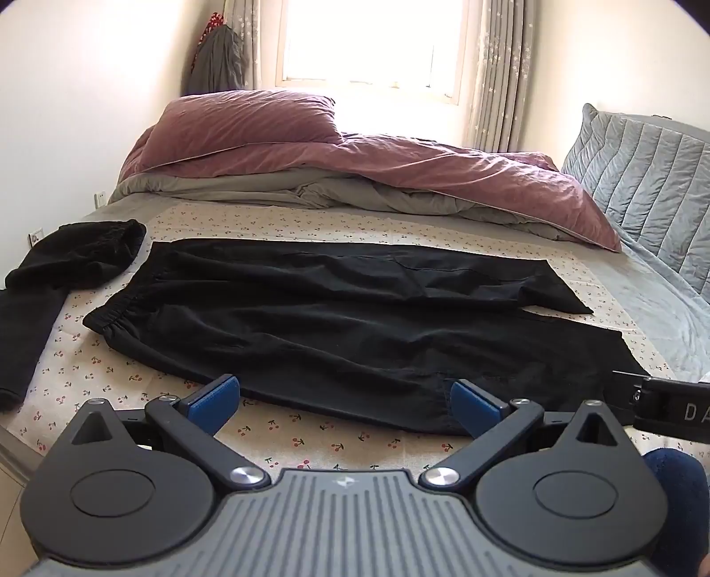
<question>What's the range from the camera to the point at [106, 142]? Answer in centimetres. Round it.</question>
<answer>123</answer>
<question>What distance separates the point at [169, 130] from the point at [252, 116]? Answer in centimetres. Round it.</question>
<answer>27</answer>
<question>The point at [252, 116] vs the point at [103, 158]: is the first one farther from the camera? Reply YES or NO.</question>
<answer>NO</answer>
